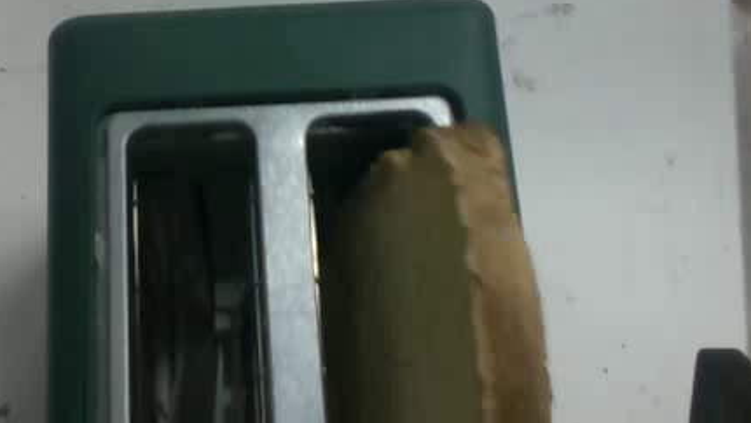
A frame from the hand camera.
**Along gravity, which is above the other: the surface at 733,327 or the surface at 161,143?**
surface at 161,143

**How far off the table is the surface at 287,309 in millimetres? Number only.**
154

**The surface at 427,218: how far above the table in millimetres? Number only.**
187

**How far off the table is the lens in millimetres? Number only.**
421

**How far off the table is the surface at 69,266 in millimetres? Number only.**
153

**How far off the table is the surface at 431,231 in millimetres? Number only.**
189

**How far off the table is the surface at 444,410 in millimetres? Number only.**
185

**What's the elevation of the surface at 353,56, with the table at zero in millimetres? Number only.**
161

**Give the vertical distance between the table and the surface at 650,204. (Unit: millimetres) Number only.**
0

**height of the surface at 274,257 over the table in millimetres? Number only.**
154

